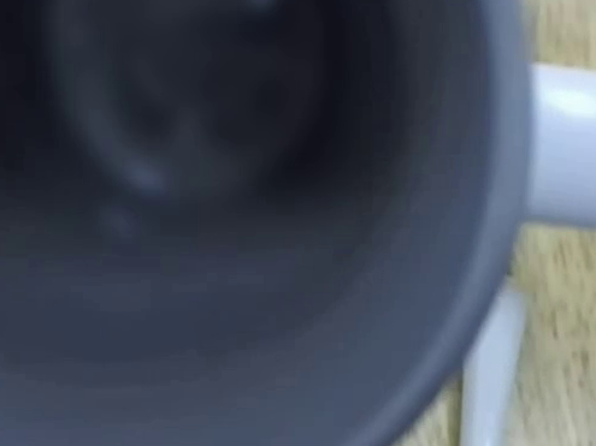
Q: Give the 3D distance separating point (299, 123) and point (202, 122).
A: Roughly 21 mm.
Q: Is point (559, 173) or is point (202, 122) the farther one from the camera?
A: Point (202, 122).
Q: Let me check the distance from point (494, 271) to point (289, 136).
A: Roughly 121 mm.
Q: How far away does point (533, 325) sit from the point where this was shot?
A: Roughly 213 mm.
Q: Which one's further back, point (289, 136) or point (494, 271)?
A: Point (289, 136).
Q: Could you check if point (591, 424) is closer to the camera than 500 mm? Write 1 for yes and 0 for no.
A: 1
